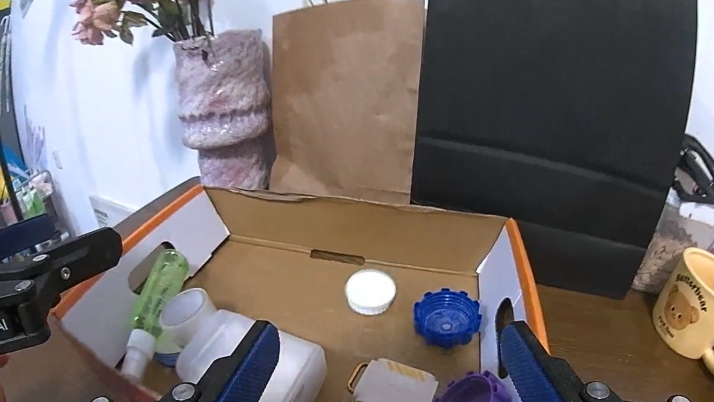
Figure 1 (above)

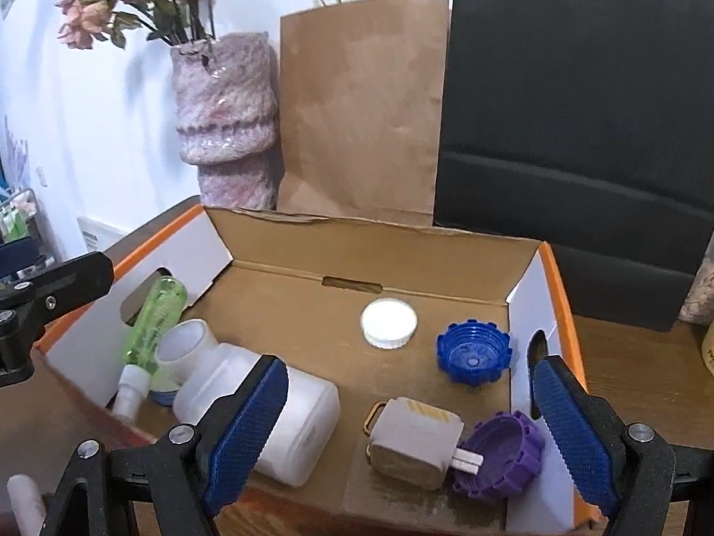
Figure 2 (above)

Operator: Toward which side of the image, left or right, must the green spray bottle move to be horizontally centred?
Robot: Right
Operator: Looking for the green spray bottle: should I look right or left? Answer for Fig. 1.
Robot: Left
